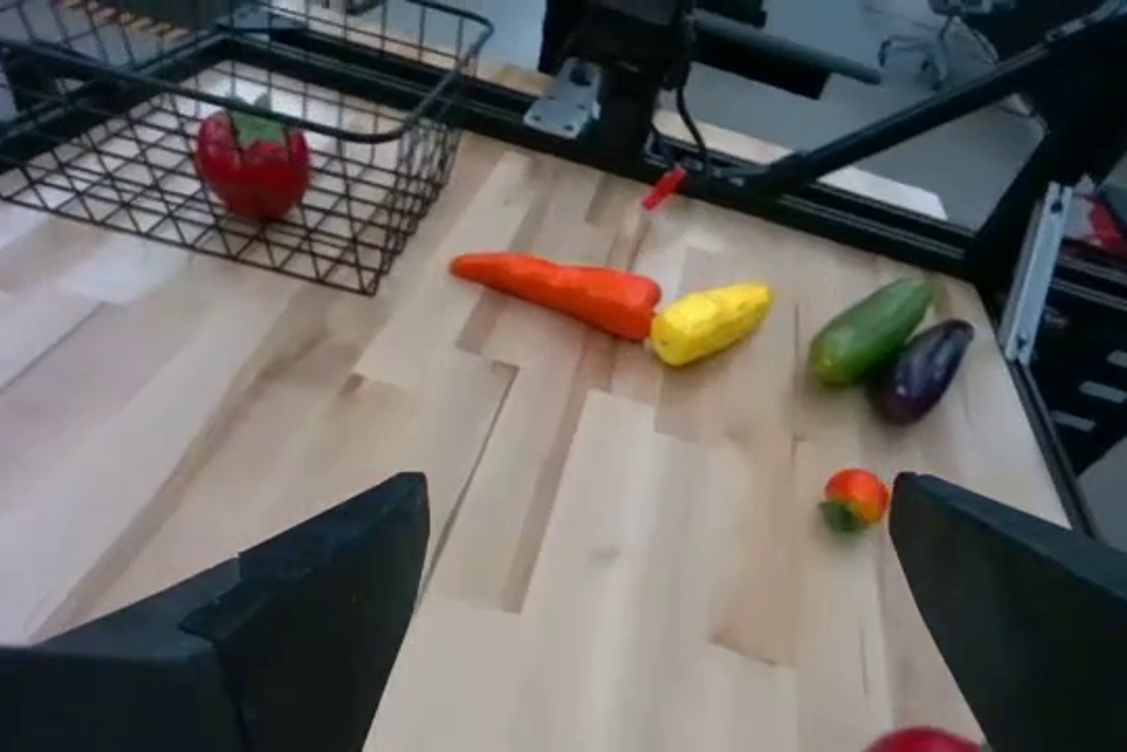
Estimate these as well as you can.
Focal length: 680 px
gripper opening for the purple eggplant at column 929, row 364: 3.7 centimeters
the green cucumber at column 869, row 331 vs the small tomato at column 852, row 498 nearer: The small tomato
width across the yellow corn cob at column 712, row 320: 4.1 centimeters
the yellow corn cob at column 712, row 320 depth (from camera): 43.8 centimeters
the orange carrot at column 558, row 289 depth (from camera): 44.7 centimeters
